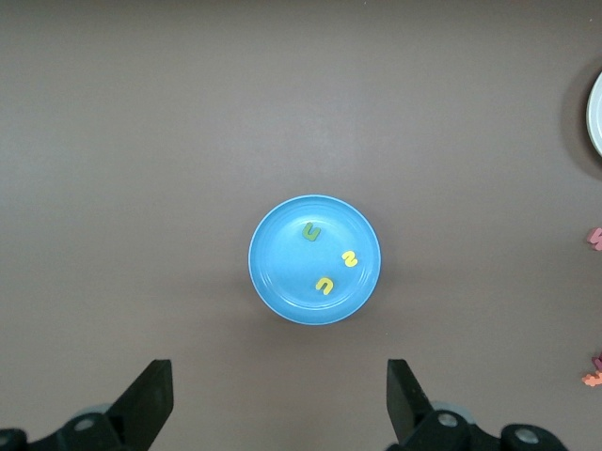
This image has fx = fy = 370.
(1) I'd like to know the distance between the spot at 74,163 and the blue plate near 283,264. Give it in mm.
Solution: 363 mm
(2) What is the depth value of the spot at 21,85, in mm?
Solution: 557 mm
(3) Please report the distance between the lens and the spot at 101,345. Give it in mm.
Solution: 591 mm
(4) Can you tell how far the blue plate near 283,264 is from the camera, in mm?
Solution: 563 mm
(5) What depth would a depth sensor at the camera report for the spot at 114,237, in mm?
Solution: 574 mm
